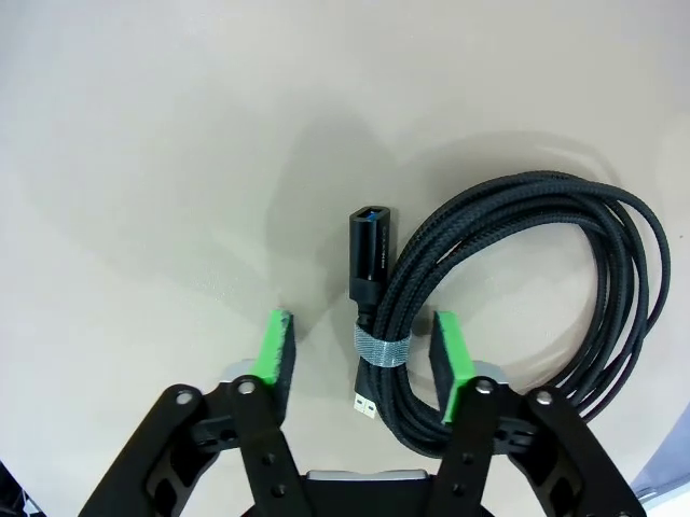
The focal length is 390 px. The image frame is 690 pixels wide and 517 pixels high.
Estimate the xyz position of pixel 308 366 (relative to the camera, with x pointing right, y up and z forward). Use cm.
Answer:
(-1.7, -4.4, 16.7)

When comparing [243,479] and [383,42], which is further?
[243,479]

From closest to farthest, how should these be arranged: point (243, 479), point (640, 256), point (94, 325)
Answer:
point (640, 256)
point (94, 325)
point (243, 479)

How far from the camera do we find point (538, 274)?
5.77 inches

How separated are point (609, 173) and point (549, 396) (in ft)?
0.305

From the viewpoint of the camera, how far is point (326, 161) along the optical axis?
0.128 m

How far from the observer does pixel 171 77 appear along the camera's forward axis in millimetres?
114

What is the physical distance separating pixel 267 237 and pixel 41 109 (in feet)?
0.373

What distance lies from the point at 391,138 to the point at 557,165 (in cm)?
6.4

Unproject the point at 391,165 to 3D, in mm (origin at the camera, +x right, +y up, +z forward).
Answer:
(15, 35, 129)

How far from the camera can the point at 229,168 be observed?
0.129 m

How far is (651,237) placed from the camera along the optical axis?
0.454 ft

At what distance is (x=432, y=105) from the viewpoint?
0.120 m

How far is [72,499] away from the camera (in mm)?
250

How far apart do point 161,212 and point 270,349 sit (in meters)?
0.067

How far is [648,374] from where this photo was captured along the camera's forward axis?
0.574 ft

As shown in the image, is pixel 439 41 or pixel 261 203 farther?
pixel 261 203

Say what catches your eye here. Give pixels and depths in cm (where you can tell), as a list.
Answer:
- coiled black braided cable (518, 292)
- table (163, 141): 12.4 cm
